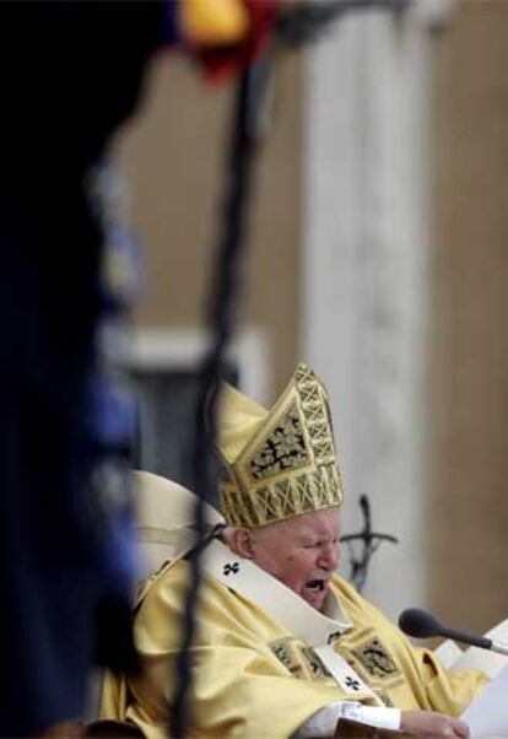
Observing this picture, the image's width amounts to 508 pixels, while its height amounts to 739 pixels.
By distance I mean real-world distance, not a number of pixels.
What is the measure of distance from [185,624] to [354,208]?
1472 cm

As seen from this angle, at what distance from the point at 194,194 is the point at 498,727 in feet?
40.1

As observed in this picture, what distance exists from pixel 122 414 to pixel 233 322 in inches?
7.8

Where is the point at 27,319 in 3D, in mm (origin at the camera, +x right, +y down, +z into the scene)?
(-248, -54, 5859)

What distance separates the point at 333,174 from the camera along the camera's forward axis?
68.7ft

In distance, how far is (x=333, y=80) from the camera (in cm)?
2106

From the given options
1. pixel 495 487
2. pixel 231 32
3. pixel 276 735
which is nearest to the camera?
pixel 231 32

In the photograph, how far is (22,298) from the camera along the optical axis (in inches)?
231

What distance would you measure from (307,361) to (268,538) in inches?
433

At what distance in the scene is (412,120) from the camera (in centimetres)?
2081

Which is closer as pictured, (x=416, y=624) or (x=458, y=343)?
(x=416, y=624)

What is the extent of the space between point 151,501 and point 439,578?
1041 centimetres

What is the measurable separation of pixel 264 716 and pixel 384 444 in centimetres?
1148

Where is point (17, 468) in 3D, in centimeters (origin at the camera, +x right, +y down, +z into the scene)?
(-26, 11, 587)

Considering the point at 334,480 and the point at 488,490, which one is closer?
the point at 334,480

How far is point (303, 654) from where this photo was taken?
9.50 metres

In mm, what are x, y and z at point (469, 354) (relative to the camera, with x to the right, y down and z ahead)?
(817, -58, 20328)

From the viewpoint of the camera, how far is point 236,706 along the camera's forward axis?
8.82 metres

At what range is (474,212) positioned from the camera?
20.5 metres

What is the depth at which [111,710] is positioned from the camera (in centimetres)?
902

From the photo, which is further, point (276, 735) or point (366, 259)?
point (366, 259)

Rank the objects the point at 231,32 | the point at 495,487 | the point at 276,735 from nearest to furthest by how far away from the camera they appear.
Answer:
the point at 231,32, the point at 276,735, the point at 495,487

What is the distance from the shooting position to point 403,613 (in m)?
9.69
